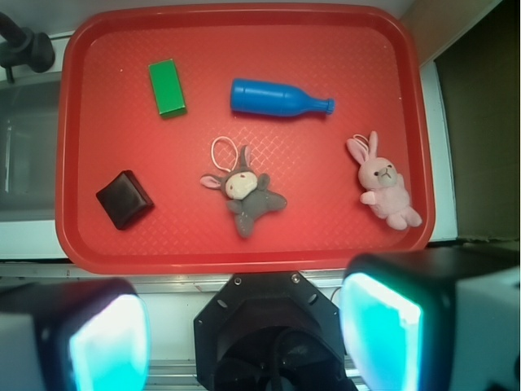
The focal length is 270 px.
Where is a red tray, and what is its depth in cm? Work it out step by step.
Pixel: (244, 253)
Endpoints: (58, 143), (426, 131)
Apparent size = √((426 − 58)² + (143 − 131)²) = 368 px
True size ≈ 41.9 cm
Depth = focal length × true size ÷ apparent size = 270 × 41.9 ÷ 368 = 30.7 cm
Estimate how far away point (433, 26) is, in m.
0.283
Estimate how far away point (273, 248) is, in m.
0.297
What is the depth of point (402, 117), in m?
0.315
